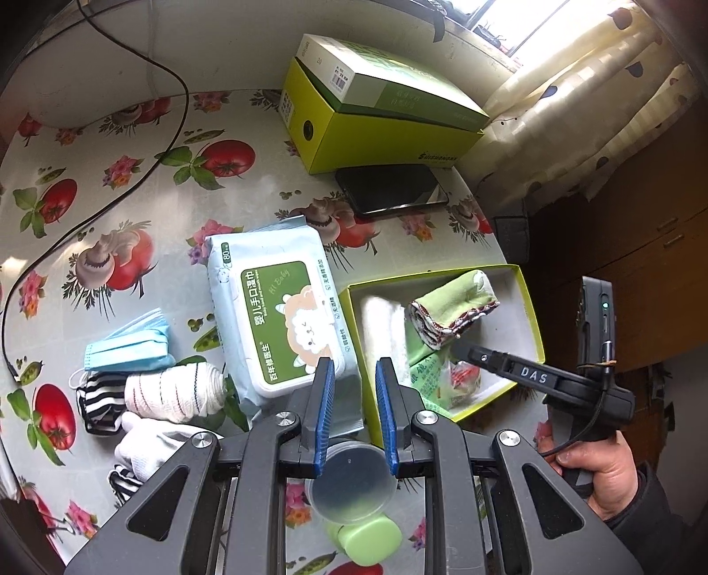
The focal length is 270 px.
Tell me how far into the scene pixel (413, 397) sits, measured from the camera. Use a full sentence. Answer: The range from the camera to pixel (413, 397) is 92 mm.
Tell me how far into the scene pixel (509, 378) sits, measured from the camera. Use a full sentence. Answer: The range from the camera to pixel (509, 378) is 168 mm.
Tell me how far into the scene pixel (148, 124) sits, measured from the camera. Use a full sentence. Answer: The range from the camera to pixel (148, 124) is 239 mm.
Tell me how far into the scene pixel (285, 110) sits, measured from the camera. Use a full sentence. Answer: The range from the camera to pixel (285, 110) is 301 mm.
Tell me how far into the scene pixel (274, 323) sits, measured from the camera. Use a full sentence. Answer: The range from the camera to pixel (274, 323) is 172 mm.
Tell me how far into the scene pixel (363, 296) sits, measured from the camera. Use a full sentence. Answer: The range from the camera to pixel (363, 296) is 256 mm.
